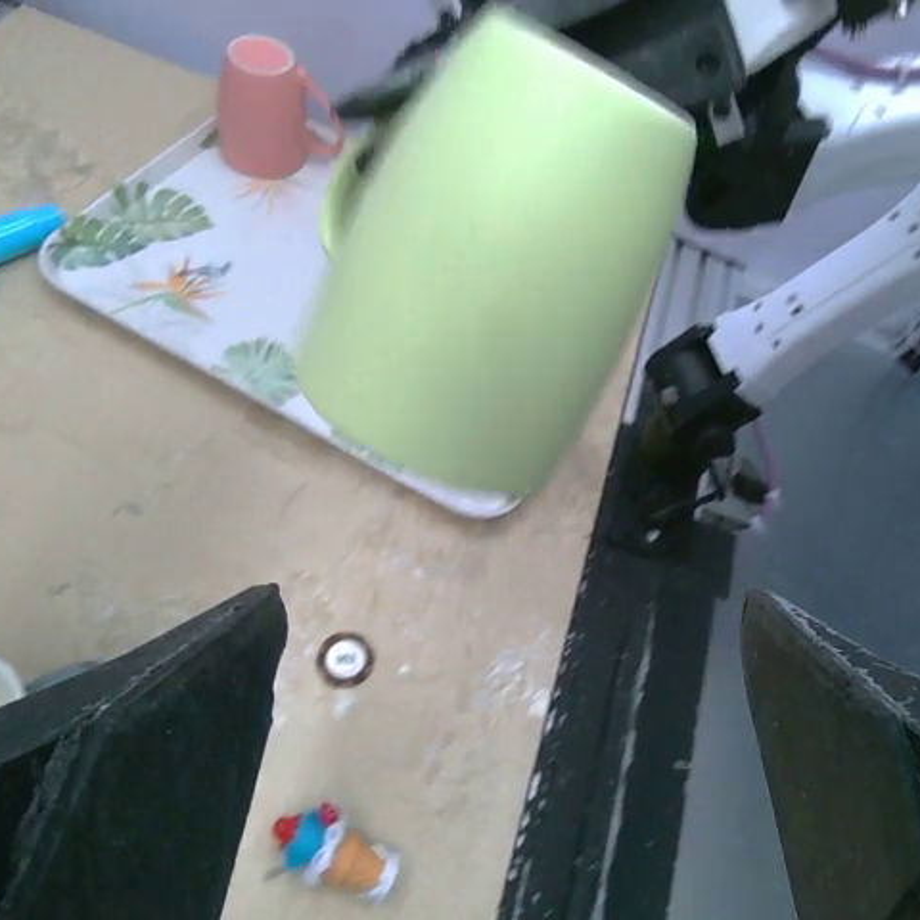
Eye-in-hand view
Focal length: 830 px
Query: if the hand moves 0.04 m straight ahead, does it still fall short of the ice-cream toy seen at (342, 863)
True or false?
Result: true
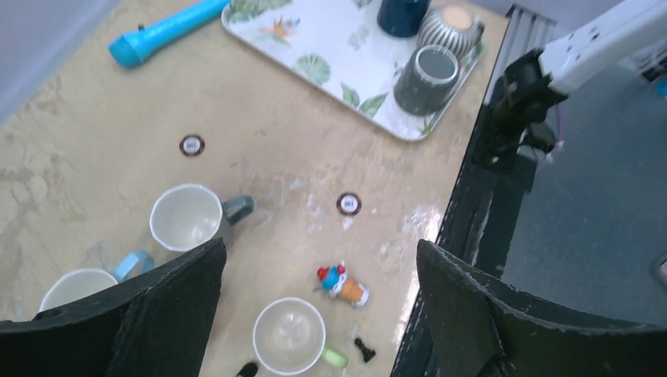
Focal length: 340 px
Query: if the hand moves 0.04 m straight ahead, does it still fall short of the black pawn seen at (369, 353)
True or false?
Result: true
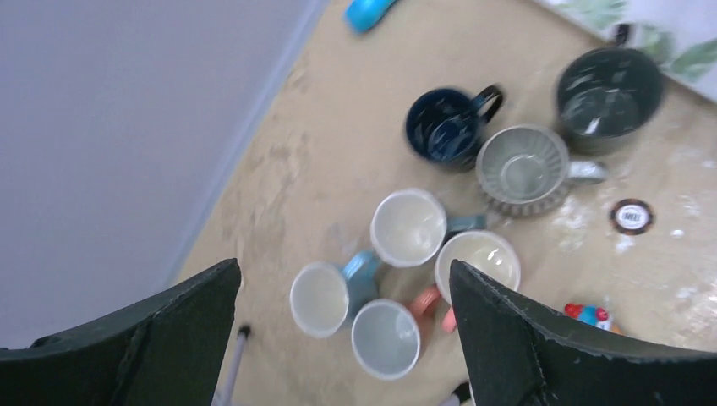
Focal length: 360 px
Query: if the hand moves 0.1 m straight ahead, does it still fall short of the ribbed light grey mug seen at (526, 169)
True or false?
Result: true
